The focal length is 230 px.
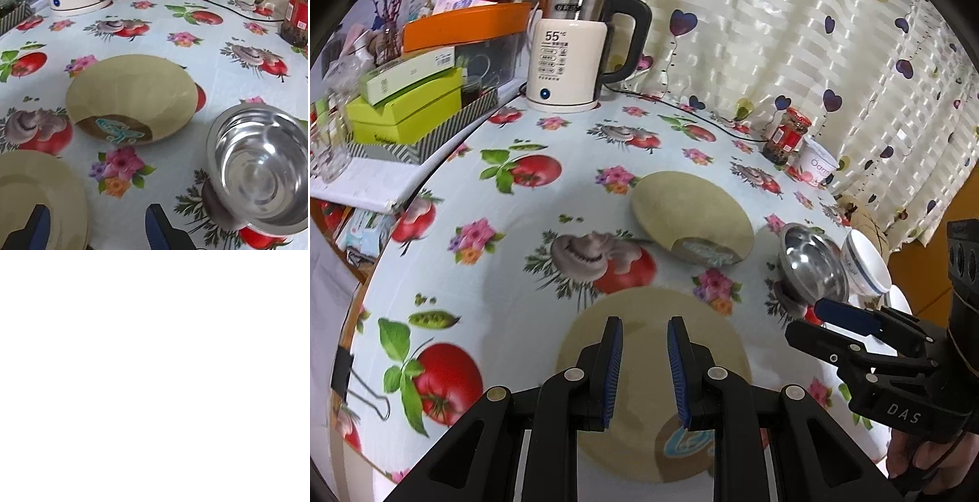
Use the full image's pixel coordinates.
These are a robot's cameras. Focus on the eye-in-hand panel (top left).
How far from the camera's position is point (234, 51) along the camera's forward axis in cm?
35.4

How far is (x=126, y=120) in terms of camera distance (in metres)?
0.243

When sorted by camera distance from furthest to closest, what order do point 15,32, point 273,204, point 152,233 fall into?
point 15,32, point 273,204, point 152,233

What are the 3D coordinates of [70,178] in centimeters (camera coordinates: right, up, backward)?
(-7.4, -4.8, -19.5)

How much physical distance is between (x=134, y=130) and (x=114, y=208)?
7.8cm

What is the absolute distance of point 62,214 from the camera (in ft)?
0.584

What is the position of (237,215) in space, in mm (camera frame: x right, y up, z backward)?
(65, -63, -157)

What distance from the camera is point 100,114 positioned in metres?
0.248

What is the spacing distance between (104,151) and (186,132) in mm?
88

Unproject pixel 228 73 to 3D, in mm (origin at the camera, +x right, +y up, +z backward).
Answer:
(108, 72, -314)

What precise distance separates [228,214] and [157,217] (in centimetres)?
11.7

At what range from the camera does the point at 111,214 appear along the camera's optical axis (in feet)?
0.621

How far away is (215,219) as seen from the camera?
0.189 m

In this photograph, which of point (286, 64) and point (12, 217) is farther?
point (286, 64)

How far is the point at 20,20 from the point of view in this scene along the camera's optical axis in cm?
46.7

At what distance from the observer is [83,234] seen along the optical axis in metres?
0.164

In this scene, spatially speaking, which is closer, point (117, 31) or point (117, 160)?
point (117, 160)

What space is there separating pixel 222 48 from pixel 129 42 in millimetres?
152

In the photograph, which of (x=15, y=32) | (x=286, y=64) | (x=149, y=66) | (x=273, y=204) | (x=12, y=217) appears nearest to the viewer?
(x=12, y=217)

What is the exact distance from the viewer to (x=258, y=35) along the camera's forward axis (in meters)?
0.402

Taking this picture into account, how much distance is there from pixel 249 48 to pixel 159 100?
217mm

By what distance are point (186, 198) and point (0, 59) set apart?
391 mm

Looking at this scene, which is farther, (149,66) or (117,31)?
(117,31)
